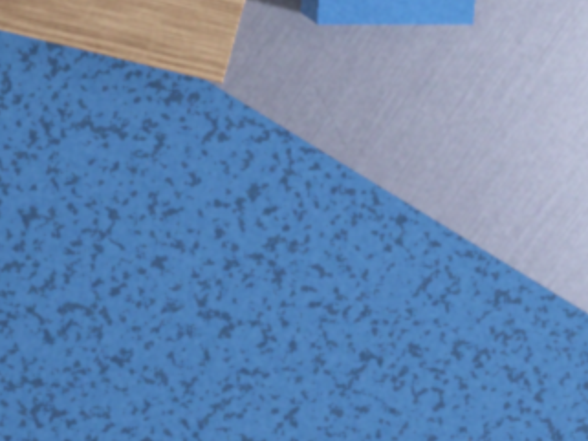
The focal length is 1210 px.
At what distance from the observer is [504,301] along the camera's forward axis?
1.541 ft

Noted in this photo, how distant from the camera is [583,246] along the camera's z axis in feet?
1.536

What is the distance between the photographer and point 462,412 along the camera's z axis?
48.1 cm

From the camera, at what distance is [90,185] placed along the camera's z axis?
0.430 m

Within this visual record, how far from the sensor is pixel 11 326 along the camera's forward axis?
44.0 cm

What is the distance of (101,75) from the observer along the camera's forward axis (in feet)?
1.373

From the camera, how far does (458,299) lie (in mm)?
467

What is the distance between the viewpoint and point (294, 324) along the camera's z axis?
0.459m
